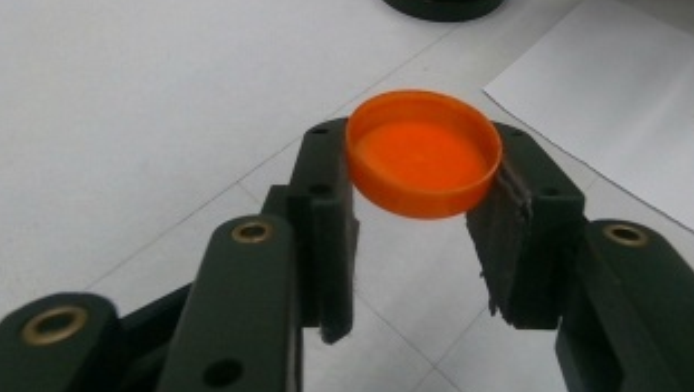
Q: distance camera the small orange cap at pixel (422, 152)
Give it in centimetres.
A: ~10.4 centimetres
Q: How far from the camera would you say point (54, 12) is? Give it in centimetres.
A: ~22.7 centimetres
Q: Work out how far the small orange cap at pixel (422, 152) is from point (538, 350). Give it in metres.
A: ~0.076 metres
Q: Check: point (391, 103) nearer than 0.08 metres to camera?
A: Nope
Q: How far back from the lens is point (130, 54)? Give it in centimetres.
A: ~21.1 centimetres
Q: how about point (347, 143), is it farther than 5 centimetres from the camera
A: Yep
